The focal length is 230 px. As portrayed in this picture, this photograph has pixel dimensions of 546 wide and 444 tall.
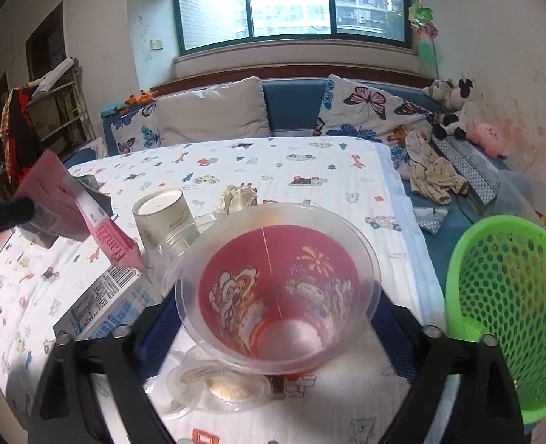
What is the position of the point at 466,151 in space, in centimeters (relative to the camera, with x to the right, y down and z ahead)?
(85.9, -30.9, 73.2)

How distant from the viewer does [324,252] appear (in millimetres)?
129

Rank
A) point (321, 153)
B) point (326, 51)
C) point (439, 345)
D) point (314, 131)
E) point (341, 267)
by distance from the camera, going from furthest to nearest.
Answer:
1. point (326, 51)
2. point (314, 131)
3. point (321, 153)
4. point (341, 267)
5. point (439, 345)

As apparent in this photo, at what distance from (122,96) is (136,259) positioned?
1.757 m

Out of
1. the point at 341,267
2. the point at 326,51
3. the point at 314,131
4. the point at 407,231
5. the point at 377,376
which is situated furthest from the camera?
the point at 326,51

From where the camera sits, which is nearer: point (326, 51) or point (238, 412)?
point (238, 412)

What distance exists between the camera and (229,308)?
0.439ft

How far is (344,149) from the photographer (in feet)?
1.444

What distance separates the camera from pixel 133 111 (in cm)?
116.8

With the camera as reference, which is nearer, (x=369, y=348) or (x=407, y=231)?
(x=369, y=348)

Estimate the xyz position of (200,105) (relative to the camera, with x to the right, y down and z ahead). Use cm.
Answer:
(-36.4, -57.7, 101.6)

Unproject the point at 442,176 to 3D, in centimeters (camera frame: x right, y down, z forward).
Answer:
(69.9, -18.7, 76.6)

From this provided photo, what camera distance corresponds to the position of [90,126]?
4.592ft

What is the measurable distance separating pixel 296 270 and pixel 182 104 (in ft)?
3.896

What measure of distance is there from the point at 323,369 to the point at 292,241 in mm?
109

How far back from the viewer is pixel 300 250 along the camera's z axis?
0.454 ft

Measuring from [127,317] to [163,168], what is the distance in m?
0.376

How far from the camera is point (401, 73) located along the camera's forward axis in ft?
3.559

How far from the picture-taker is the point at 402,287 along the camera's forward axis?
199 millimetres

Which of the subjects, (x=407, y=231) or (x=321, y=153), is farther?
(x=321, y=153)

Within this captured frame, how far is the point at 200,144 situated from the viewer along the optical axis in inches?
21.10

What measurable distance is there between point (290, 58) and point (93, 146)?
164.8 centimetres

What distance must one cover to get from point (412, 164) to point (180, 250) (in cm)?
97.8
